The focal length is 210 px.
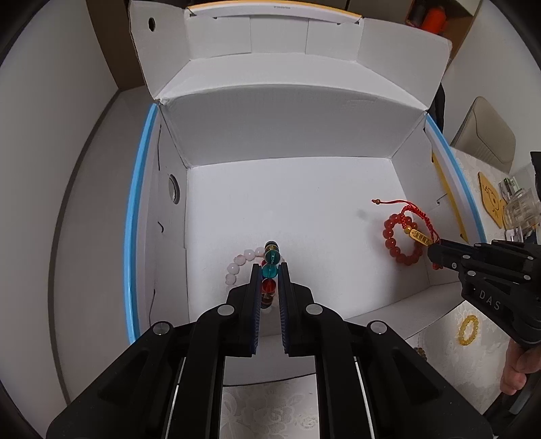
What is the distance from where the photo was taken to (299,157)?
0.281 meters

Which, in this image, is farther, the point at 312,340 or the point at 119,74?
the point at 119,74

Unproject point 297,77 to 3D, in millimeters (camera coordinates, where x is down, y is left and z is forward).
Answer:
(-154, -31, 180)

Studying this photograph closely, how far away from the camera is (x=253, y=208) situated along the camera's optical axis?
0.250 meters

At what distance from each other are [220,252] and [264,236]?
0.053 meters

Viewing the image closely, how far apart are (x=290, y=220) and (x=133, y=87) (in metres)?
2.295

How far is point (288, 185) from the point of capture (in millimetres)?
264

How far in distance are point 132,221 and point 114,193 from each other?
51.36 inches

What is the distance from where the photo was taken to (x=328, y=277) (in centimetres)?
22.7

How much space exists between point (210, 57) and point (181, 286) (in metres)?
0.376

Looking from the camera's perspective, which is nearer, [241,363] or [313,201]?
[241,363]

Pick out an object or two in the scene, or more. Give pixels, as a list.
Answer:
- yellow bead bracelet [469,330]

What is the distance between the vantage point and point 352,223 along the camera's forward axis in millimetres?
253

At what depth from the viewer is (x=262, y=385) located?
0.182 metres

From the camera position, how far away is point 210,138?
0.221 meters

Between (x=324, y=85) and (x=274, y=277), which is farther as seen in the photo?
(x=324, y=85)

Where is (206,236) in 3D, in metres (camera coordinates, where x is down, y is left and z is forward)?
(0.017, 0.072, 0.233)

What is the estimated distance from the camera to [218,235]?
0.772 ft
